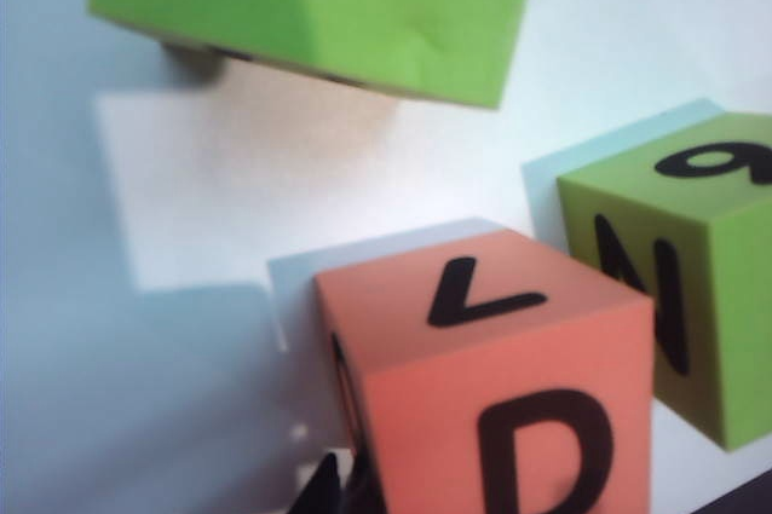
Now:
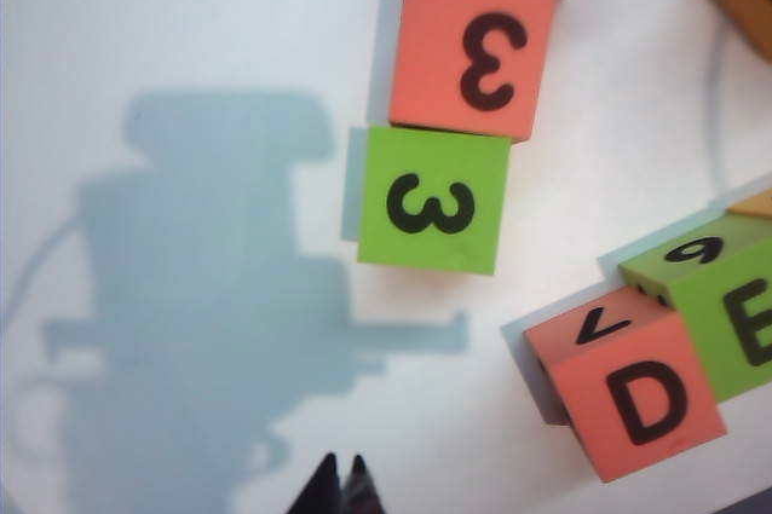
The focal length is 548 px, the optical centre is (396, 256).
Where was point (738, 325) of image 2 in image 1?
out of view
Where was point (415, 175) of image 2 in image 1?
out of view
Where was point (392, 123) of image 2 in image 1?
out of view
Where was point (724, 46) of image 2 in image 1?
out of view
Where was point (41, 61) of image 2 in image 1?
out of view
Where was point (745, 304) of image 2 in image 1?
out of view
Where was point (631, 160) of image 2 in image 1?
out of view
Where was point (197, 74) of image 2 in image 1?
out of view
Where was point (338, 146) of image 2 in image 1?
out of view
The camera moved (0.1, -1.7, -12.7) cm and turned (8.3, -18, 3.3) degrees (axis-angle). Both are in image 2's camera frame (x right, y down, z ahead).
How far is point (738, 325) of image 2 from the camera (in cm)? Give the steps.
Same point in image 1: out of view, so can't triangulate
Depth ≈ 19.8 cm
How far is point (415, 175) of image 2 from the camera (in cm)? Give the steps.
Same point in image 1: out of view, so can't triangulate
Depth ≈ 19.2 cm
